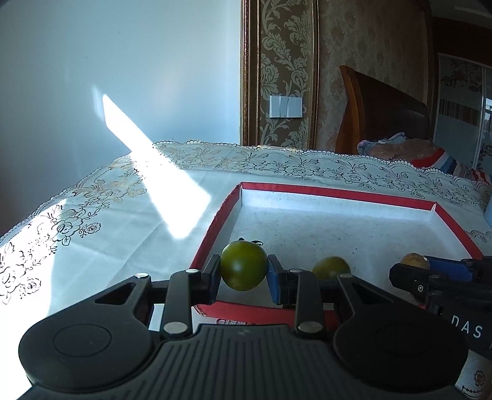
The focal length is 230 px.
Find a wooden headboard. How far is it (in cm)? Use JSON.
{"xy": [378, 111], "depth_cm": 114.4}
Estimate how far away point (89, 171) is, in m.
0.665
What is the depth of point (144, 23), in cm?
53.5
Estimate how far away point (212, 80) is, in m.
0.734
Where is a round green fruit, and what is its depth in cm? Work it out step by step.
Location: (243, 260)
Edges: (242, 291), (244, 240)
Size in pixels = √((244 - 242)² + (291 - 240)²) = 51 px
Real size ≈ 3.2 cm
Distance from the camera = focal length · real size / size in pixels = 230 · 3.2 / 51 = 14.4 cm
